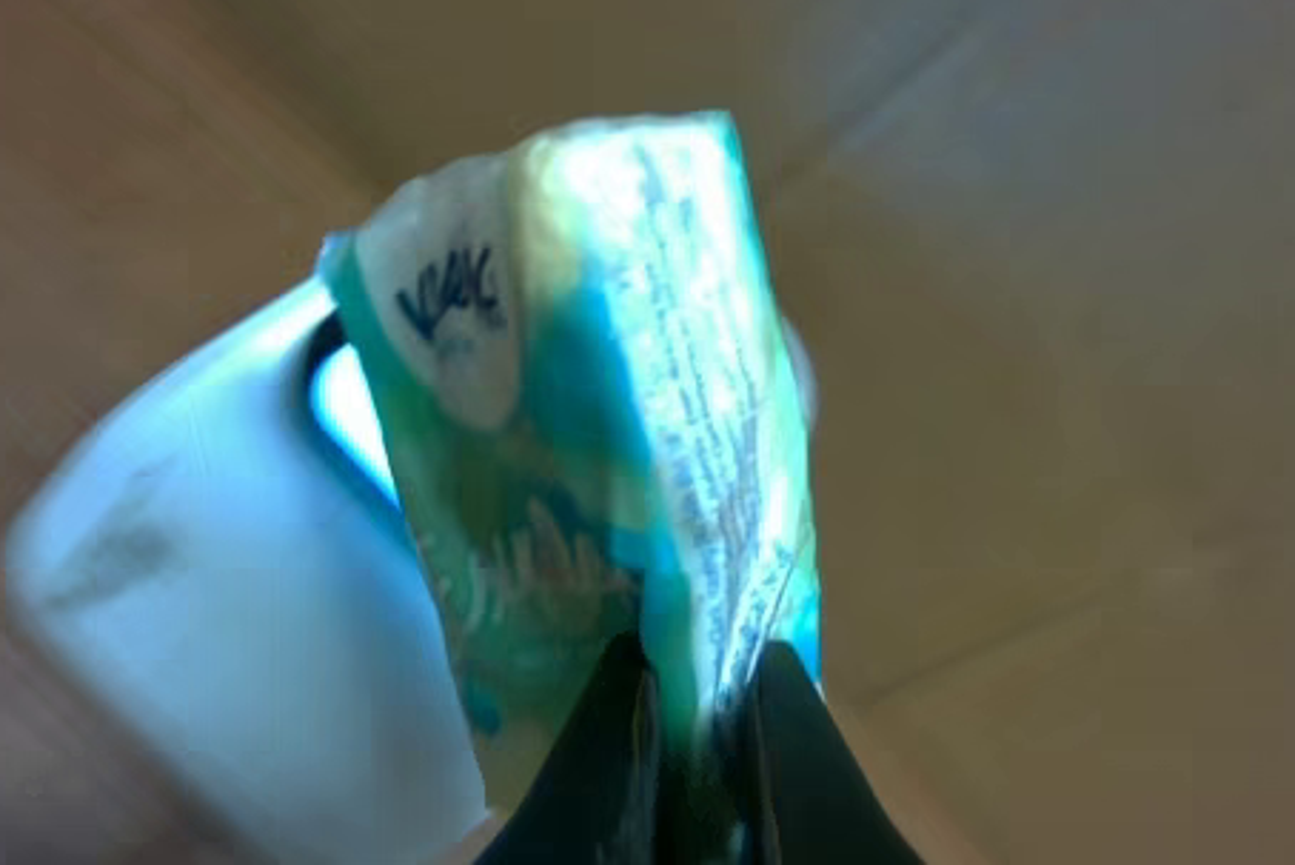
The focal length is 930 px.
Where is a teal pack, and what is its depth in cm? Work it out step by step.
Location: (549, 281)
Edge pixels: (510, 149), (710, 772)
Apparent size = √((710 - 510)² + (772 - 149)²) = 654 px
Physical size ≈ 5.5 cm
Depth = focal length · physical size / apparent size = 930 · 5.5 / 654 = 7.8 cm
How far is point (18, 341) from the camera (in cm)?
18.6
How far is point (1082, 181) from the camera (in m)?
0.215
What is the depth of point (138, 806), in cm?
15.9
